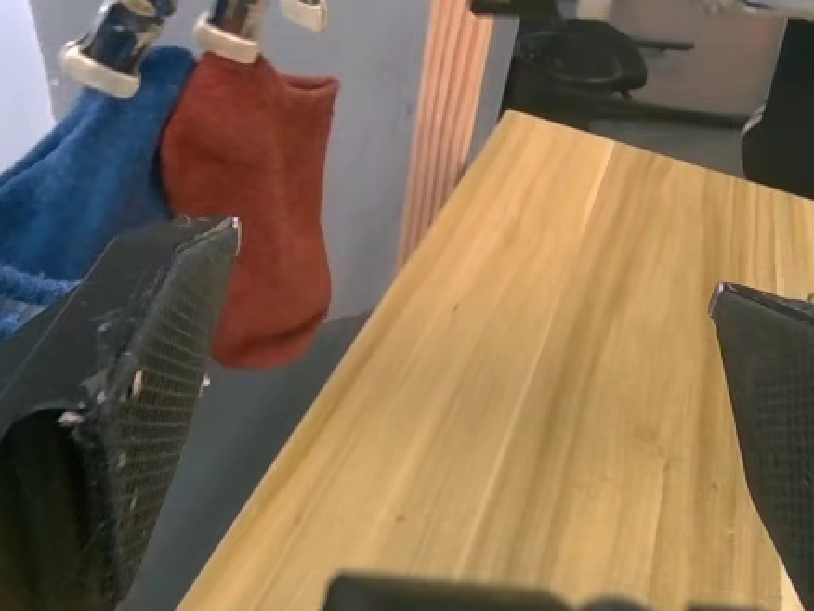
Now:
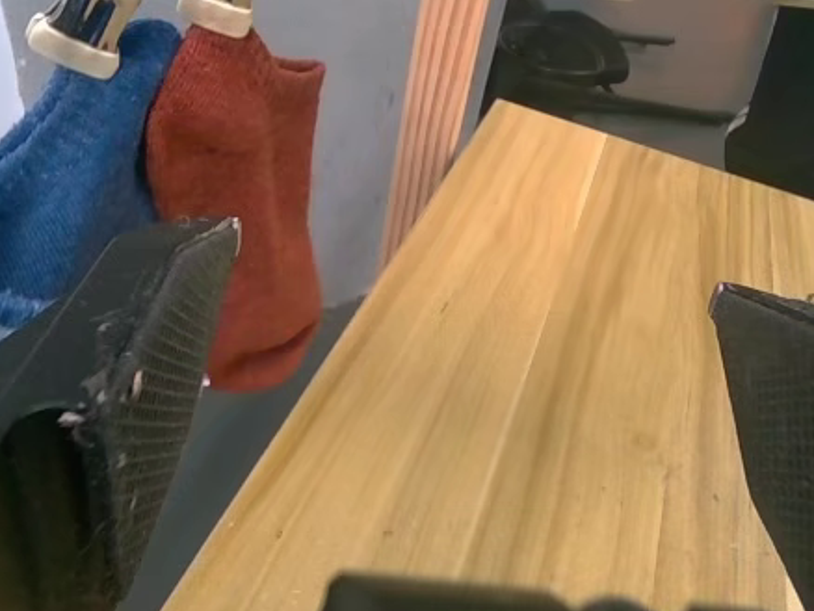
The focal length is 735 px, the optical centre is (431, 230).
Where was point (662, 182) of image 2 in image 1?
[668, 187]
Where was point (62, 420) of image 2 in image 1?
on the gripper
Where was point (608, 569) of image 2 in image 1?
[608, 553]
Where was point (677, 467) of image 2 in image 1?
[677, 457]
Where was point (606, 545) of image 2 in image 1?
[608, 530]
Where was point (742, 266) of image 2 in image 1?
[746, 267]
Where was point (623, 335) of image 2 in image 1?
[627, 333]
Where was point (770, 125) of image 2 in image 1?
[782, 128]
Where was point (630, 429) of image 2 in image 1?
[632, 423]
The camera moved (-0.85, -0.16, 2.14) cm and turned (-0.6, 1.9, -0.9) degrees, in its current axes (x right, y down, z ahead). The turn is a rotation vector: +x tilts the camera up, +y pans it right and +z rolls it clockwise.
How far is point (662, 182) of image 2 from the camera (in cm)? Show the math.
Match in image 1: (668, 187)
Lens distortion: small
With the camera's turn undone = (668, 187) rotated by (0.6, -1.9, 0.9) degrees = (642, 183)
Disparity in x = 642 - 662 = -20 px
Pixels from centre = 642 - 431 = 211 px
Depth = (focal length · move right - pixels from centre · move ahead) / disparity = (735 · (-0.85) - 211 · 2.14) / (-20) = (-624.75 - 451.54) / (-20) = -1076.29 / (-20) = 53.8 cm
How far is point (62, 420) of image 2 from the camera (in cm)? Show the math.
Match in image 1: it moves with the camera, so can't triangulate
Depth by eye ≈ 6.0 cm
